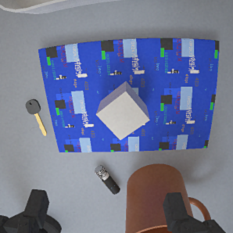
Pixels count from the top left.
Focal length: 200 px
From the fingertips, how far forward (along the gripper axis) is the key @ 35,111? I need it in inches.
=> 5.4 inches.
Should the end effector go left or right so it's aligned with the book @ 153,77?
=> Right.
